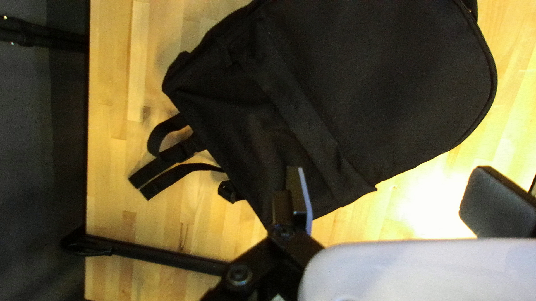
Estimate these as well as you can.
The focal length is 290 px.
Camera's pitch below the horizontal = 77 degrees
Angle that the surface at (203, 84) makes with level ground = 11 degrees
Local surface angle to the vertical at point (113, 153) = 90 degrees
